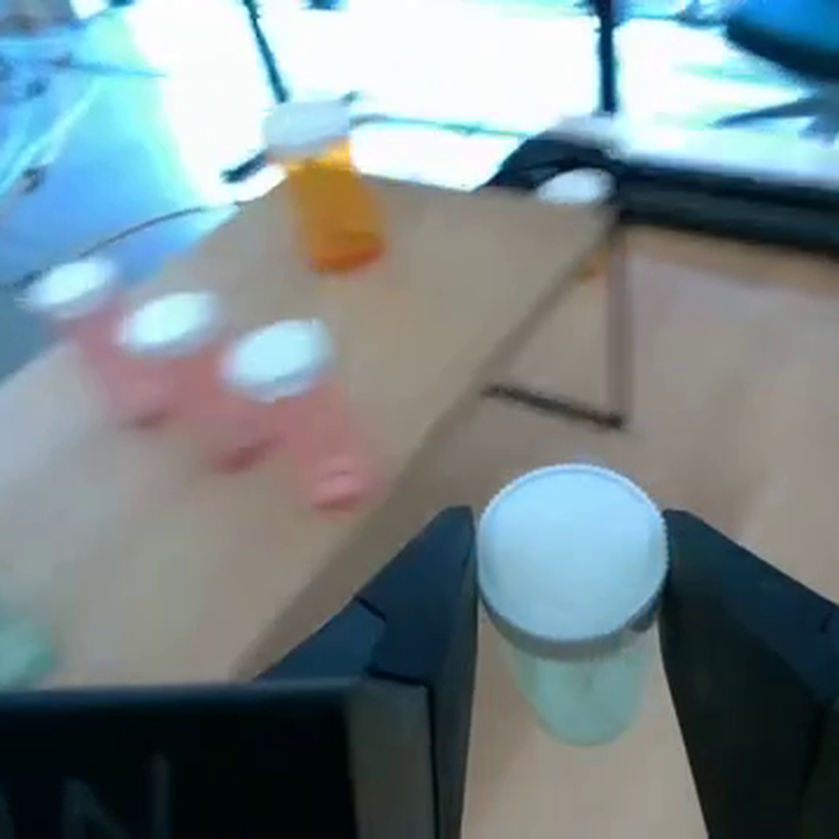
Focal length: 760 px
If you scatter-plot the objects' pixel coordinates on matplotlib's default y-up axes without inverting them, which of the white cap near (278, 360) or the orange bottle near (341, 224) is plotted lower?
the orange bottle
Would panning the wrist camera slightly left bring the white cap near (278, 360) nearer the image centre?
yes
